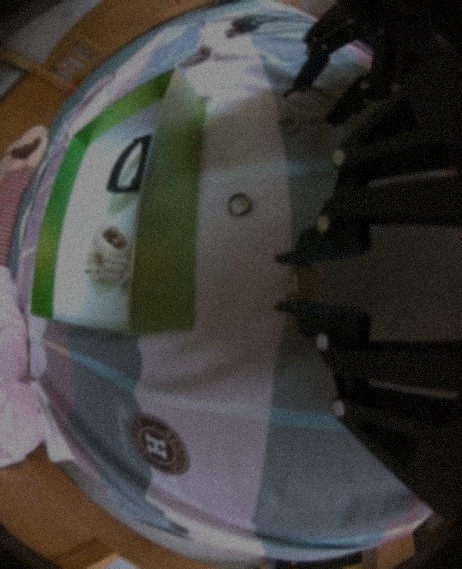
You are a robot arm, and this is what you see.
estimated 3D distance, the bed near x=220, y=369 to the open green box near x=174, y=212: 12.6 cm.
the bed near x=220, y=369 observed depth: 16.4 cm.
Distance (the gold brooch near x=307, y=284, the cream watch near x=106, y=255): 17.3 cm.
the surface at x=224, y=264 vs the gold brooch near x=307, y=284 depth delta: 5.1 cm.
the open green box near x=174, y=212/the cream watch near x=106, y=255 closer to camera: The open green box.
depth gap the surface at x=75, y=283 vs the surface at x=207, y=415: 8.8 cm.
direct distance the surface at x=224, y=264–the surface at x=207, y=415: 13.0 cm.
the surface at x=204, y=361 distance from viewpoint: 17.1 cm.
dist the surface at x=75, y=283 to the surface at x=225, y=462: 28.2 cm.
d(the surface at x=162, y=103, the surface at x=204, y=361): 22.4 cm.
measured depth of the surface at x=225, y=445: 15.4 cm.
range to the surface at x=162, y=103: 13.4 cm.
